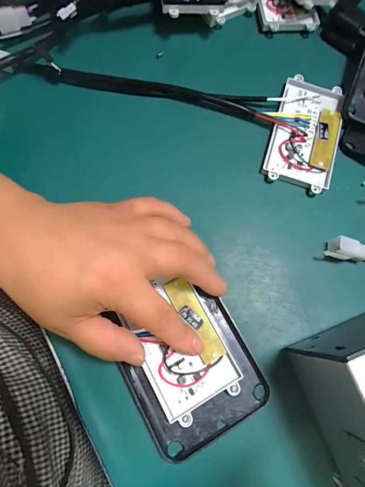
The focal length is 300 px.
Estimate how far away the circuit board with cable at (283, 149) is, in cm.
28.6
